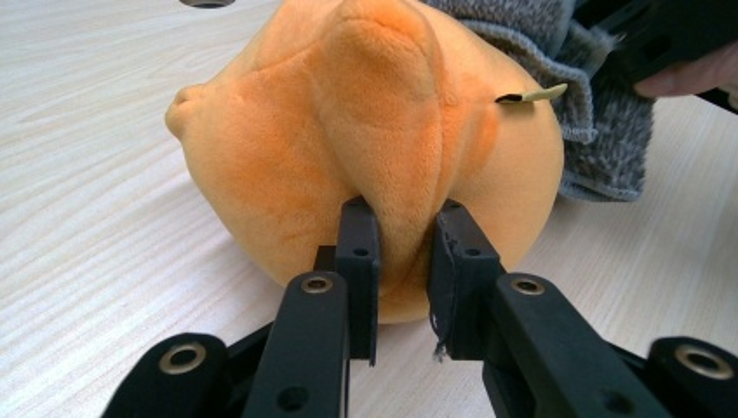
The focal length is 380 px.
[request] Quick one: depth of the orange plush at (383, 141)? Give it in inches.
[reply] About 3.5 inches
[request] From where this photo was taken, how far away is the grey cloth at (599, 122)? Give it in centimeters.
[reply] About 17.3 centimeters
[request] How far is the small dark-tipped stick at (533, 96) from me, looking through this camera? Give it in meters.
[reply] About 0.103 meters
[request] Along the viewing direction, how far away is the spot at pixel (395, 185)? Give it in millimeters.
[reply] About 92 millimeters
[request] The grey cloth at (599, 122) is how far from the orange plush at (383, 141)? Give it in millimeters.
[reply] About 135 millimeters
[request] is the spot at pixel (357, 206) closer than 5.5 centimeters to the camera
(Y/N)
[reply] N
